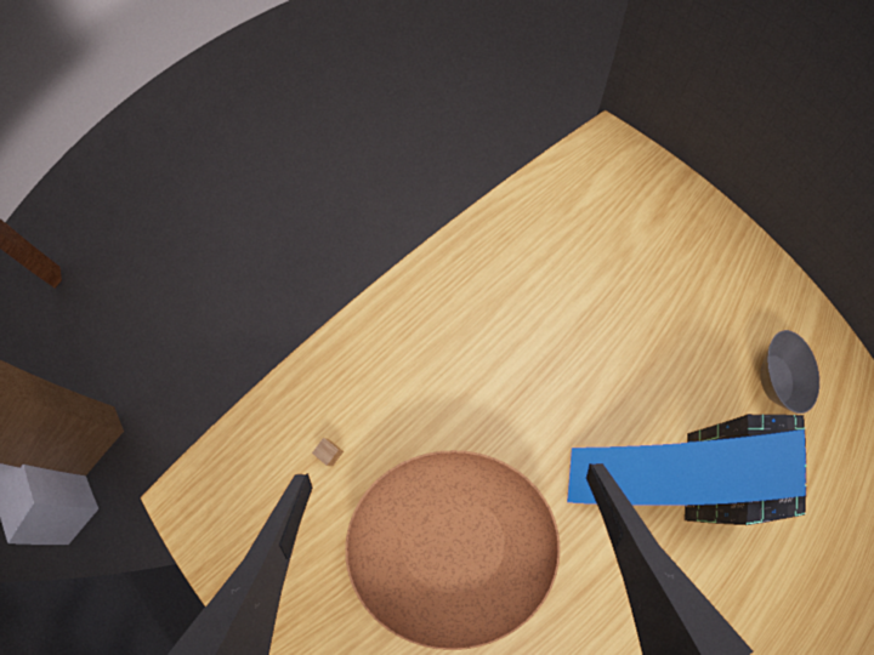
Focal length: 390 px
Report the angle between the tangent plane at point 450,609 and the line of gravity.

53°.

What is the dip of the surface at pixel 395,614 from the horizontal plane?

56°.

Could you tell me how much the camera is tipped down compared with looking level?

67°.

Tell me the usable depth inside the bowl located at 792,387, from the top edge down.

3 centimeters.

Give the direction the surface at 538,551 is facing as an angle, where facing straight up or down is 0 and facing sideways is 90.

49°.

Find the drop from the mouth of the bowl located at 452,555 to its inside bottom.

4 centimeters.

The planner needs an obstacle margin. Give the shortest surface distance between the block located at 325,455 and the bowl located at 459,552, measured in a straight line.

5 centimeters.

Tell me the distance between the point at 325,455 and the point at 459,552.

15 centimeters.

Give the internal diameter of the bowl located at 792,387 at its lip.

10 centimeters.

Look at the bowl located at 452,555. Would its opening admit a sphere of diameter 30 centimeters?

No.

